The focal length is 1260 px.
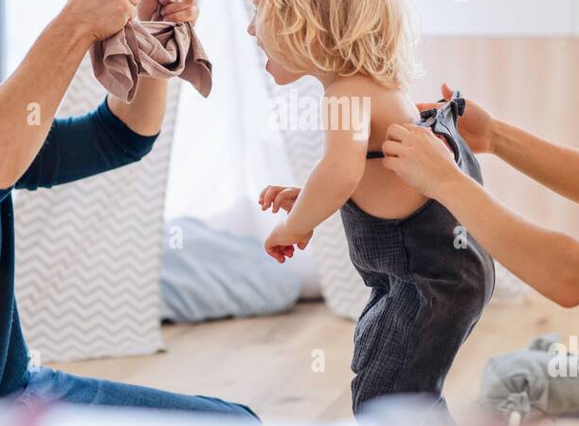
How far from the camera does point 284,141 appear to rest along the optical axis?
357 cm

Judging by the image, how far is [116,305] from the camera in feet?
10.5

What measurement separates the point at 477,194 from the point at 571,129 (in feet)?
8.39

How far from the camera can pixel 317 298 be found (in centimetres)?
361

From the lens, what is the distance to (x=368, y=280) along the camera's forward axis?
5.29 feet

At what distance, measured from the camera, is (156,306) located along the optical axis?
3235 mm

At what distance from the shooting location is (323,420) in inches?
97.6

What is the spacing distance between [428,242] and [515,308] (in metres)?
2.05

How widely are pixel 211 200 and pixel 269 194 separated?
2.31 metres

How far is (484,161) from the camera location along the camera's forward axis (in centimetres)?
380

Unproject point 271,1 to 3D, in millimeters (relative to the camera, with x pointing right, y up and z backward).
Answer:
(-21, 251, -1495)

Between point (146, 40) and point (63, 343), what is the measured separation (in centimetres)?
177

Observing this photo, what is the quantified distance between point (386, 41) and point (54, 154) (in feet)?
1.55

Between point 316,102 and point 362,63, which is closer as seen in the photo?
point 362,63

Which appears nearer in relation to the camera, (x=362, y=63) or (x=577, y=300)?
(x=577, y=300)

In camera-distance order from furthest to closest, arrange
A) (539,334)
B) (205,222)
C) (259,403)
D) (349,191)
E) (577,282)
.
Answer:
(205,222) → (539,334) → (259,403) → (349,191) → (577,282)

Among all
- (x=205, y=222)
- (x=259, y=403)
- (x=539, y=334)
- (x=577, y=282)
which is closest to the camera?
(x=577, y=282)

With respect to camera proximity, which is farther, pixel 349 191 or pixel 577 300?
pixel 349 191

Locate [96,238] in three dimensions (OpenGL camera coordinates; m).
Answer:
(-0.50, -0.07, -3.30)

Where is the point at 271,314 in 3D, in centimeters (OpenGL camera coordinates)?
(-5, -28, -346)

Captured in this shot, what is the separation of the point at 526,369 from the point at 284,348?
2.26 feet

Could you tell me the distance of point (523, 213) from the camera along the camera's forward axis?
3715mm

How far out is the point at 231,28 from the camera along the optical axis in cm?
365
